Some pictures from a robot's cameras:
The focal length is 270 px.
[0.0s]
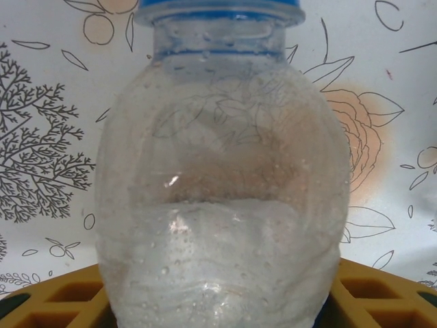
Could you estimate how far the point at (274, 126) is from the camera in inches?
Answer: 2.9
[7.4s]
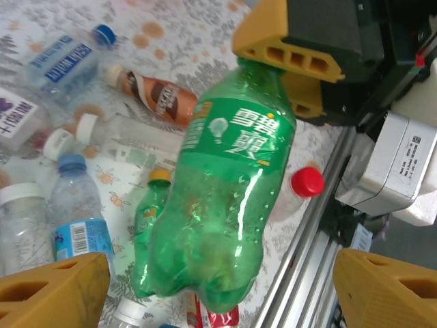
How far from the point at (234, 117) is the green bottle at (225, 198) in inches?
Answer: 1.5
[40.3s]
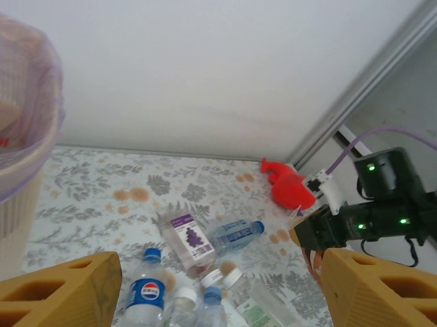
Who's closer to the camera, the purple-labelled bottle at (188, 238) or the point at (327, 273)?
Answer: point at (327, 273)
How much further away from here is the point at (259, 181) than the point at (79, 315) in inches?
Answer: 30.5
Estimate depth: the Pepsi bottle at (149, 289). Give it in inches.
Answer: 15.6
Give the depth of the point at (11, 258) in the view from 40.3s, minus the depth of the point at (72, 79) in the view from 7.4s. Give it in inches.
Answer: -2.6
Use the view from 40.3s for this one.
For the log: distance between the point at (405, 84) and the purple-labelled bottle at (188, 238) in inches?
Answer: 31.4
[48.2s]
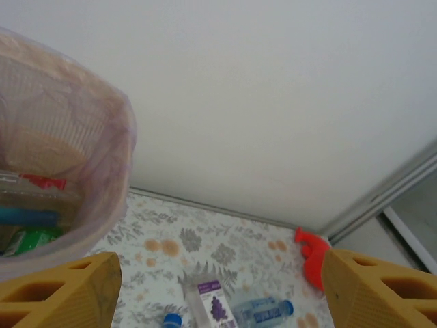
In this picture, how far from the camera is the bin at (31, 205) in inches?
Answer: 12.6
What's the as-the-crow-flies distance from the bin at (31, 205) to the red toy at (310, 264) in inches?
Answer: 26.2
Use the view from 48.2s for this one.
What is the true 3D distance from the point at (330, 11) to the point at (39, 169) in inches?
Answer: 21.3
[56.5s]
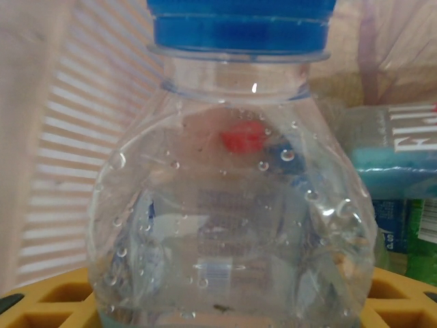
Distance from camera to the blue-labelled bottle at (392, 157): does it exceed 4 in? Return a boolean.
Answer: True
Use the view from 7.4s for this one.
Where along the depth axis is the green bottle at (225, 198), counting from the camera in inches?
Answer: 4.9
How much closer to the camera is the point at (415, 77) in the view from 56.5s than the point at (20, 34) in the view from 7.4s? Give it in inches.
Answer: 7.8
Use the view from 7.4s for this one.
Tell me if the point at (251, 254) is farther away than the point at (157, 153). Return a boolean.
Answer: False
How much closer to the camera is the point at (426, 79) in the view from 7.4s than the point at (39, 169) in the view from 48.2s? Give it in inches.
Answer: 9.4
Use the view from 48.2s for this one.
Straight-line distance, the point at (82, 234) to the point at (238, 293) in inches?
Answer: 19.3
